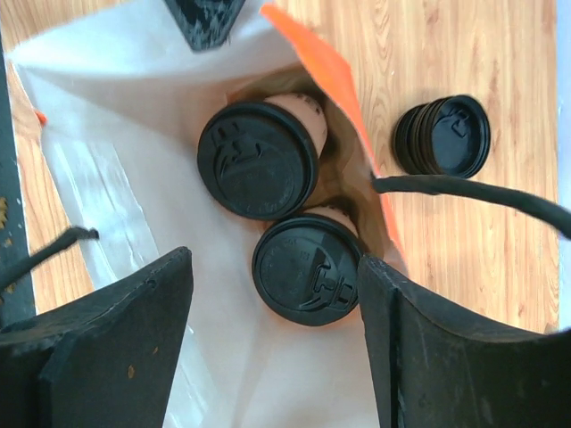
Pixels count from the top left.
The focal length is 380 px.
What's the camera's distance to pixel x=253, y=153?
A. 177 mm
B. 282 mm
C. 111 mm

B

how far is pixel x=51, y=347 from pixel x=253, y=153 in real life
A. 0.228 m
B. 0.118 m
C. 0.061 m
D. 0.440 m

A

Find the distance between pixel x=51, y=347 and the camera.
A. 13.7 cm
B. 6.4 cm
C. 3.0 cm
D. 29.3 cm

B

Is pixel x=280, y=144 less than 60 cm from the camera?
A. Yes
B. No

A

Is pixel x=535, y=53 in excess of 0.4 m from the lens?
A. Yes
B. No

A

